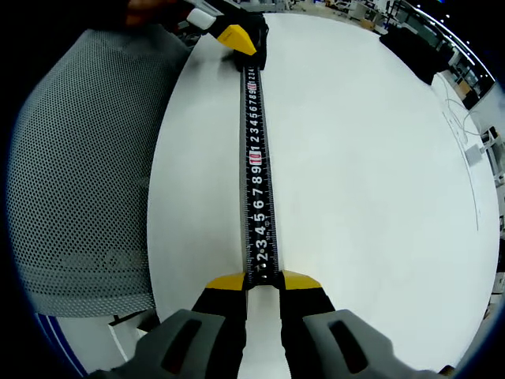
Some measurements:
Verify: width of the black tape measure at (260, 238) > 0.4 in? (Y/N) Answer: Y.
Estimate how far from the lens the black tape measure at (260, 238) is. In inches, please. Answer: The camera sees the black tape measure at (260, 238) at a depth of 4.8 in.
